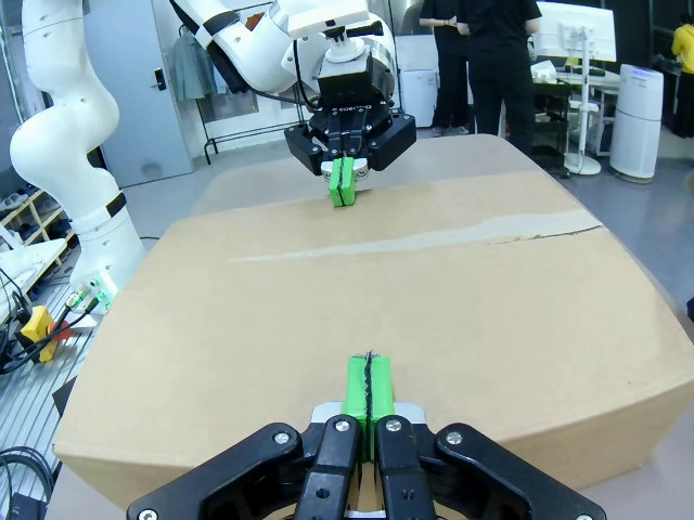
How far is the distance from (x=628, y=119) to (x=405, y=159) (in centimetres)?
269.0

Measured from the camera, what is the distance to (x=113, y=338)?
20.8 centimetres

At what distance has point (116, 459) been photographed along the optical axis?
0.144m

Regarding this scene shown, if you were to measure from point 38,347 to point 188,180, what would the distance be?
3.341 metres

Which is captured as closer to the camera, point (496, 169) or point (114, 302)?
point (114, 302)

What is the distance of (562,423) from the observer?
134 mm

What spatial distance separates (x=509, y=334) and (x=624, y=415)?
0.070m

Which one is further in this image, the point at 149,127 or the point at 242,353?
the point at 149,127

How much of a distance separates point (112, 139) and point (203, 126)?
1.019 metres

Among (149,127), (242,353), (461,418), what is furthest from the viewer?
(149,127)

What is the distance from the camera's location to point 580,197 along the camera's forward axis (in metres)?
2.306

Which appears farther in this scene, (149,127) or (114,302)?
(149,127)

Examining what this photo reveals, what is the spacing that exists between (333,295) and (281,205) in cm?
14.2

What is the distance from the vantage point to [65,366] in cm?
55.9

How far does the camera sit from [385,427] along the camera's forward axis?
10.1 cm

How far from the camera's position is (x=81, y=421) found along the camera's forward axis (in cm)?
16.2

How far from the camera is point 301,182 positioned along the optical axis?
0.647 metres

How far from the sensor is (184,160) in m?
3.670

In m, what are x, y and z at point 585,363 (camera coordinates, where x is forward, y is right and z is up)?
(0.149, 0.105, -0.041)

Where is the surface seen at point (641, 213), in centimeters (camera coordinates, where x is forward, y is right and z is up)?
(206.0, 193.1, 37.2)

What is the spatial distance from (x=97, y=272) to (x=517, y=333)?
0.697 m

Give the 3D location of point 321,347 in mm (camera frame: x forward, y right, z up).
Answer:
(188, -13, -37)

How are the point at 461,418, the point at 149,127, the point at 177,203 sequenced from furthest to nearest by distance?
the point at 149,127 > the point at 177,203 > the point at 461,418
